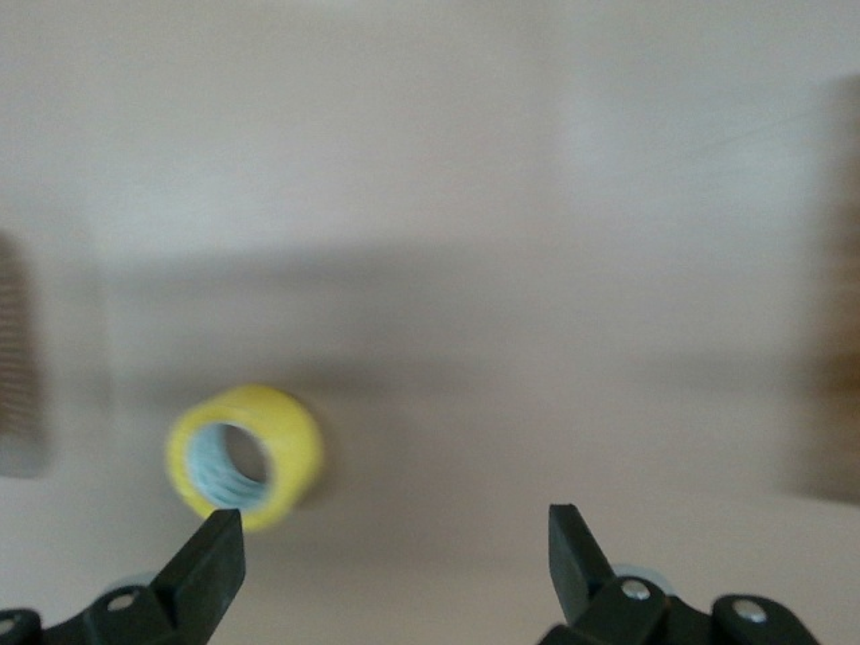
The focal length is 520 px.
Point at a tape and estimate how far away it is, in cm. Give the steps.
Pixel: (207, 480)
Opposite edges: (191, 507), (297, 402)
Apparent size = sqrt((297 - 191)^2 + (507 - 402)^2) = 149 px
True size: about 10.8 cm
Distance from the camera = focal length * true size / apparent size = 520 * 10.8 / 149 = 37.7 cm
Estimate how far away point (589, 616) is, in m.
0.097
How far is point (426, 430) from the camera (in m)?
0.414
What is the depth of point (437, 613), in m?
0.440
